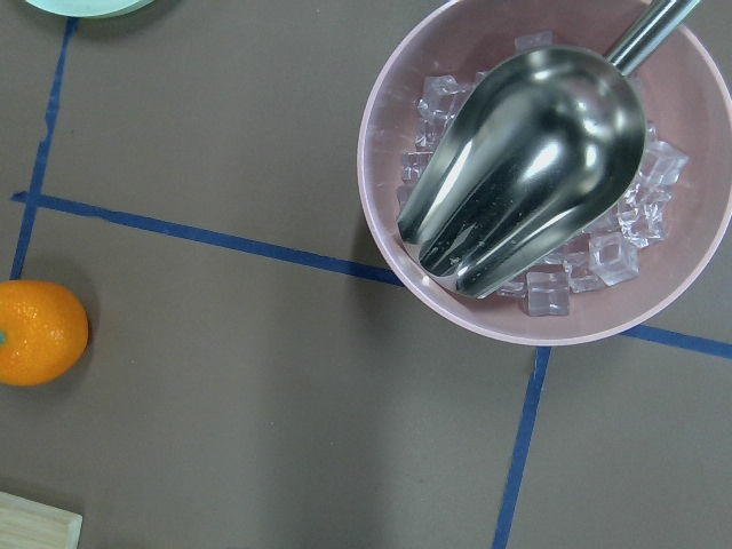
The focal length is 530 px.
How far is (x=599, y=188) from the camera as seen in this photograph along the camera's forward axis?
28.1 centimetres

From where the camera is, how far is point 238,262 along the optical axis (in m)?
0.398

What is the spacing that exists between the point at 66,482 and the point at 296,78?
358 millimetres

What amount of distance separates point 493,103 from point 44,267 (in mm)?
357

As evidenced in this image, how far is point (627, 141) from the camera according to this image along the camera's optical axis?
0.273m

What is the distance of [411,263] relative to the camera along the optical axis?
0.318m

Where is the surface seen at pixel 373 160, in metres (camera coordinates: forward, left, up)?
(0.311, -0.004, 0.066)

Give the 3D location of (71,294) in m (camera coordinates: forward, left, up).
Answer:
(0.395, 0.221, -0.016)

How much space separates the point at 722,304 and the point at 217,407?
36.9cm

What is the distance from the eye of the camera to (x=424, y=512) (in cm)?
38.3

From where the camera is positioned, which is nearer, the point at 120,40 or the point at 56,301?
the point at 56,301

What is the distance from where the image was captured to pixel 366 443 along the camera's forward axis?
387 mm

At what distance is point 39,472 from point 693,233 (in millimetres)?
489

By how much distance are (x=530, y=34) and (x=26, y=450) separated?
47.6cm

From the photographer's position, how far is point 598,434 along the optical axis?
372mm

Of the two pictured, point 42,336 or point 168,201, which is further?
point 168,201

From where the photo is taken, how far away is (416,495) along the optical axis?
1.258ft

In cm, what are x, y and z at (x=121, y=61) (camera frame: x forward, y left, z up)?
(40.8, 19.0, 16.4)

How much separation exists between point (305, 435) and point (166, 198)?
20.8cm

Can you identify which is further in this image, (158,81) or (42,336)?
(158,81)

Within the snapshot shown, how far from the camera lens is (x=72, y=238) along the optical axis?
0.411m
